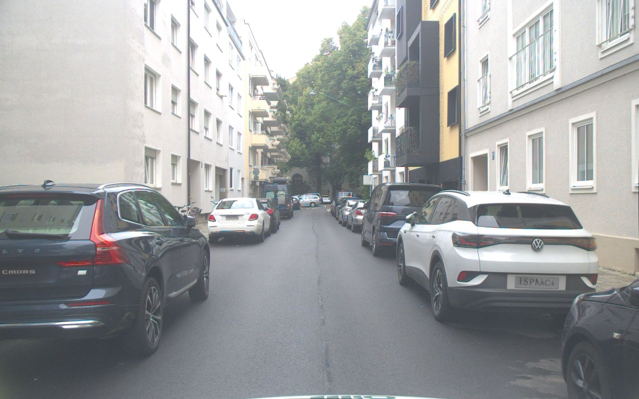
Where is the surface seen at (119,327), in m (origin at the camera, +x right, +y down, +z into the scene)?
(-1.76, 1.07, 4.60)

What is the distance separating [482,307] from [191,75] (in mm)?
22669

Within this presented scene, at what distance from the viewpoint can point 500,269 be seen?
5.94 metres

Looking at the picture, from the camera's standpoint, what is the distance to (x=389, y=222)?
1364 cm

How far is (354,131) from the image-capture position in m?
53.3

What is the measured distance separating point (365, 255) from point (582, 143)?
588 centimetres

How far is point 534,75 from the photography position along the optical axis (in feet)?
46.1

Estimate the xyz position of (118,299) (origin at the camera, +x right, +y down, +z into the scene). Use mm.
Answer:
(-1749, 835, 4570)

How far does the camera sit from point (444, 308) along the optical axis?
6.26 metres

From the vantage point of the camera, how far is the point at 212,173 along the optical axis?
30965 mm

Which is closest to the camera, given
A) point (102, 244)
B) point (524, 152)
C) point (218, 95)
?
point (102, 244)

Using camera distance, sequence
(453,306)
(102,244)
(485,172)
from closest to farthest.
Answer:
(102,244) < (453,306) < (485,172)

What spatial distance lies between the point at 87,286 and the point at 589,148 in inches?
416

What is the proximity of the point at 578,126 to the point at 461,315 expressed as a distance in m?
7.57

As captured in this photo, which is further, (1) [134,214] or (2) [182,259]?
(2) [182,259]

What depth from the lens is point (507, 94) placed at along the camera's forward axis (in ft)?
52.7

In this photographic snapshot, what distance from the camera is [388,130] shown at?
122 ft

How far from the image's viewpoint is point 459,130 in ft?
69.8

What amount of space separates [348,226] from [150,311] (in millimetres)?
22800

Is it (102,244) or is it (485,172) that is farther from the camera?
(485,172)

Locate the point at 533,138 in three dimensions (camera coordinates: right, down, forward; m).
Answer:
(5.60, -1.48, 14.37)

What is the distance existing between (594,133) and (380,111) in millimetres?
34901
